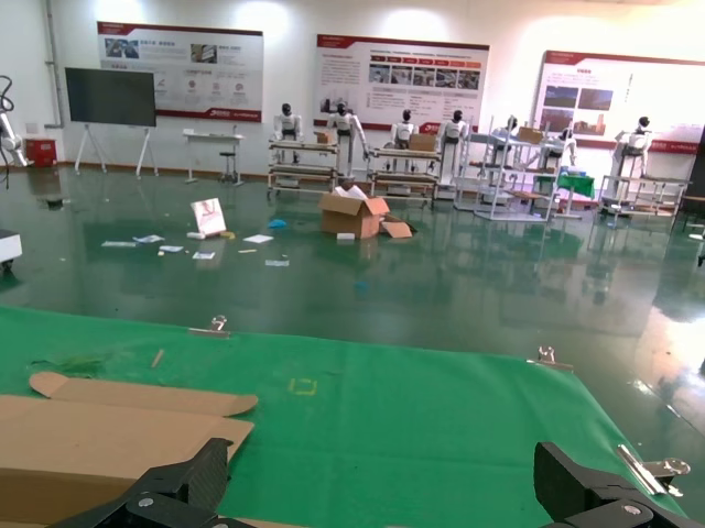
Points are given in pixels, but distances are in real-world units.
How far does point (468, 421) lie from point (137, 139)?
805.4cm

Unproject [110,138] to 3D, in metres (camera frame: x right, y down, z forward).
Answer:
(-4.113, -2.174, 7.207)

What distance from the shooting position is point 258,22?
675.4 cm

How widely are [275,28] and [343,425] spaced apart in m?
7.487

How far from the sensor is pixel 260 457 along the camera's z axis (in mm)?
488

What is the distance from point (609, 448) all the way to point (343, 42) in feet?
24.094

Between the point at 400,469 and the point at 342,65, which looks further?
the point at 342,65

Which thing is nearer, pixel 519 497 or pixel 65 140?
pixel 519 497

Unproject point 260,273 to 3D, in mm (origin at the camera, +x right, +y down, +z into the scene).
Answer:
(-729, 51, 3343)

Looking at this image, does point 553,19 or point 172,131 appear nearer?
point 553,19

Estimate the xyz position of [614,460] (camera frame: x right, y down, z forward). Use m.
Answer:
(0.316, 0.236, 0.520)

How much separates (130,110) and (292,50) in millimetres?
2833

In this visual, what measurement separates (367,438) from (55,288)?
9.535ft

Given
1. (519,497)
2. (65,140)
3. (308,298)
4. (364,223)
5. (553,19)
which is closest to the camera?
(519,497)

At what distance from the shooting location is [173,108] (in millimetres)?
7129

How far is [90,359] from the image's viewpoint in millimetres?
656

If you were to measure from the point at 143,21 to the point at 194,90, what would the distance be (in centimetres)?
124.5

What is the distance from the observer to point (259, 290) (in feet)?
9.923

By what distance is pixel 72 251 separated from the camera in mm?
3441

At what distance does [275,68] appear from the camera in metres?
6.949

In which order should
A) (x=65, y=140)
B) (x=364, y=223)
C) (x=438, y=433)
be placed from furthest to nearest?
(x=65, y=140) → (x=364, y=223) → (x=438, y=433)

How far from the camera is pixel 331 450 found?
1.661 ft

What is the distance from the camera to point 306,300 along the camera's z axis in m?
2.932
